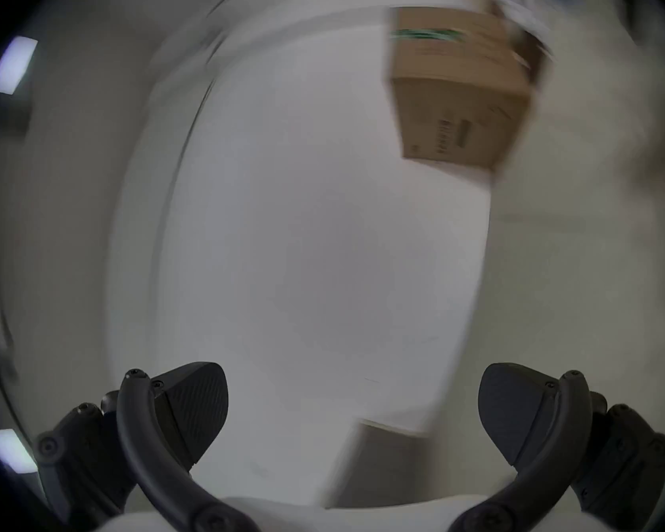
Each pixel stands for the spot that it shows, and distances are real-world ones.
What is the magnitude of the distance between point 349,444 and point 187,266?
1.820 metres

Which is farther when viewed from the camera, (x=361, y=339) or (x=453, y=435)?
(x=361, y=339)

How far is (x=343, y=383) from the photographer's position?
3.887ft

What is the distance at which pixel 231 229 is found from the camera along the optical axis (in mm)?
1499

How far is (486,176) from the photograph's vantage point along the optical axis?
3.078ft

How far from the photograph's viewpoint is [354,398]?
45.69 inches

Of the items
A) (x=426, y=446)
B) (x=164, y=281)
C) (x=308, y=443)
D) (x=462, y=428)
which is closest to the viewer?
(x=462, y=428)

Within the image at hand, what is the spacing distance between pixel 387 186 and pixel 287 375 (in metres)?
1.274

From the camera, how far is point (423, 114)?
0.651 m

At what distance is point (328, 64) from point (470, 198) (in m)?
1.465

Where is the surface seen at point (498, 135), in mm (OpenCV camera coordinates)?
(635, -510, 615)

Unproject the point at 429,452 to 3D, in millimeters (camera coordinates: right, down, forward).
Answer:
(474, 978, 836)

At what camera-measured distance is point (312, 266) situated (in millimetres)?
1266

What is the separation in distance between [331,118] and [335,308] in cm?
117.4

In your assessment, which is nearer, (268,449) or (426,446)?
(426,446)

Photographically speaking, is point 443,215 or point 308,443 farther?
point 308,443

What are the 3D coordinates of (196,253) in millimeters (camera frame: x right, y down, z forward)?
(-1113, -93, 1641)

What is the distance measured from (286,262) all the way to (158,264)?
64.81 inches

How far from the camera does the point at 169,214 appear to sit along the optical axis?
185.3 centimetres

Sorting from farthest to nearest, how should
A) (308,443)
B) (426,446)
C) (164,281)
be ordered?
(164,281) > (308,443) > (426,446)

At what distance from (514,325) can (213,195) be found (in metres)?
1.984

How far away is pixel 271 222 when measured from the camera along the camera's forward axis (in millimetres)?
1374

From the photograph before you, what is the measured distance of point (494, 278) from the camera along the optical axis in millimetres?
766
